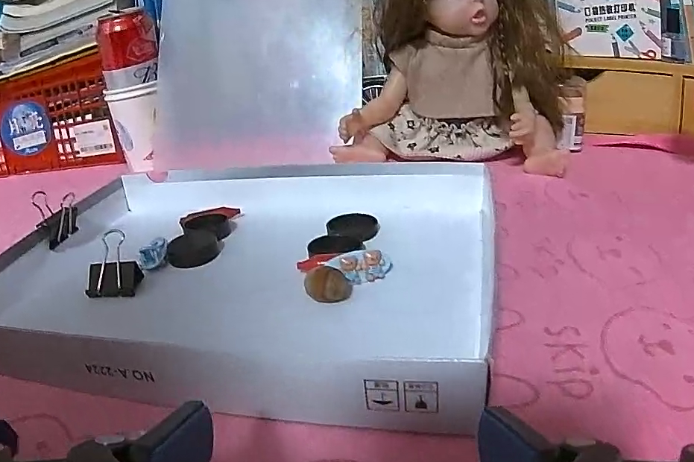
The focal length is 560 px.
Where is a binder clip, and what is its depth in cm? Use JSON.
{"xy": [118, 279], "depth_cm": 31.4}
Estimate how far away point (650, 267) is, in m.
0.298
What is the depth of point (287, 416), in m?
0.212
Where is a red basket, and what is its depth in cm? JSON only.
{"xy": [36, 121], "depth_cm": 64.9}
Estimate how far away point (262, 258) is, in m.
0.343
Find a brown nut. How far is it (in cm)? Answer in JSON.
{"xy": [326, 285], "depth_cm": 28.6}
